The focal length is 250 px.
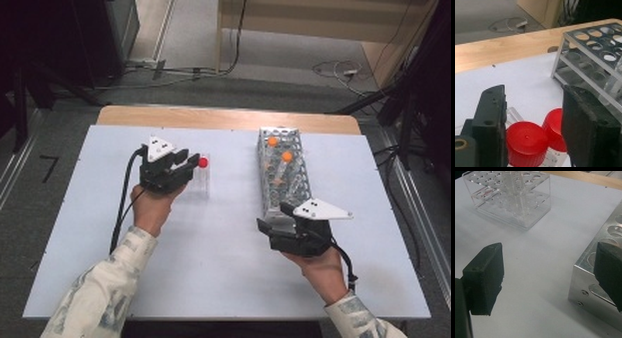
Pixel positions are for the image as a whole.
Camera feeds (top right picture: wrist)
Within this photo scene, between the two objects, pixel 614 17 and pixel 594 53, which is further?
pixel 614 17

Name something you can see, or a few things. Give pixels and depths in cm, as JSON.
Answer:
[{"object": "red-capped tube", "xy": [526, 148], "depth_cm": 9.4}]

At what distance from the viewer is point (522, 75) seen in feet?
1.176

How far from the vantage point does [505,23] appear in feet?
6.671

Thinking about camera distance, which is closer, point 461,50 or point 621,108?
point 621,108

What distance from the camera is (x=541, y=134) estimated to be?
0.099 meters

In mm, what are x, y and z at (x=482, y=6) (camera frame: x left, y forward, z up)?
(507, 2215, 693)

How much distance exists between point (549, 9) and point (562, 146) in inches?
73.67

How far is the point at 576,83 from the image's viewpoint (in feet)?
1.094

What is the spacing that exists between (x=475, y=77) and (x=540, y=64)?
4.15 inches

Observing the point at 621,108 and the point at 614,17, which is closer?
the point at 621,108

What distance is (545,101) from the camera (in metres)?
0.326

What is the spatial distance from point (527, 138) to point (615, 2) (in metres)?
1.431

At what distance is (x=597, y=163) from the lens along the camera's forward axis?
77 millimetres

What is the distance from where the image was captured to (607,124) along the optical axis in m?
0.075

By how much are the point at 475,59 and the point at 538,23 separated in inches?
69.82

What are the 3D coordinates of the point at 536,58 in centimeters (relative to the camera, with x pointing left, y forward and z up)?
(0.4, 39.9, 4.0)

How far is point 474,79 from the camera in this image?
12.99 inches
